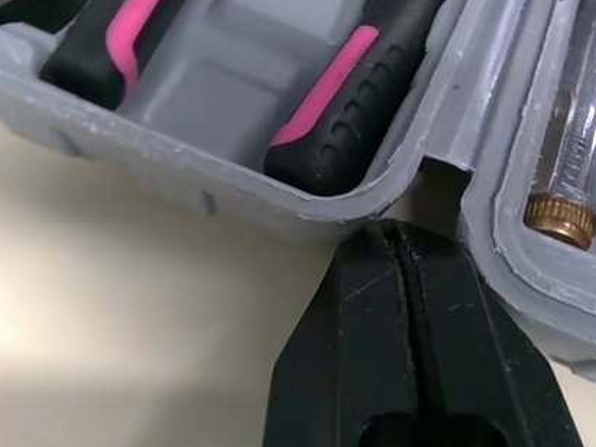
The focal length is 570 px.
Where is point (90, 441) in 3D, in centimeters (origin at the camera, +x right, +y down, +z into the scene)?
(-3.1, 3.3, 8.9)

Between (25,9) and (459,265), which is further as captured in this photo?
(25,9)

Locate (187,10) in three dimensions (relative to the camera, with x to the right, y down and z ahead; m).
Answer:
(-0.021, -0.040, 0.106)

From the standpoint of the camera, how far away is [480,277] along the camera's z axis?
3.01 inches

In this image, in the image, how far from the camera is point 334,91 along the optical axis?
0.090 meters

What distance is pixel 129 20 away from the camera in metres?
0.090

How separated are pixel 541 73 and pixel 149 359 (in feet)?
0.257

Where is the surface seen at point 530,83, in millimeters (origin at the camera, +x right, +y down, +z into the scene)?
(38, -23, 88)

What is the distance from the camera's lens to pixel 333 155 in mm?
85

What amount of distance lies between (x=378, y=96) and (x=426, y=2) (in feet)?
0.074

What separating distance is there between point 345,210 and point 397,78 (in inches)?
1.13

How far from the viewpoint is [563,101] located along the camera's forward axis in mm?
92

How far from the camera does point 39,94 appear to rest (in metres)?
0.082

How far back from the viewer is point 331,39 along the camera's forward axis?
0.337 feet

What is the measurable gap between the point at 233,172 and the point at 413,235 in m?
0.027

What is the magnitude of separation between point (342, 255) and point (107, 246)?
0.043 m

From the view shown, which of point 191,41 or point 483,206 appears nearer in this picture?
point 483,206

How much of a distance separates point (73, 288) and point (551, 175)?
0.080 m

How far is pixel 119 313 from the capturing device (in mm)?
95

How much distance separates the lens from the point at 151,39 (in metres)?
0.096
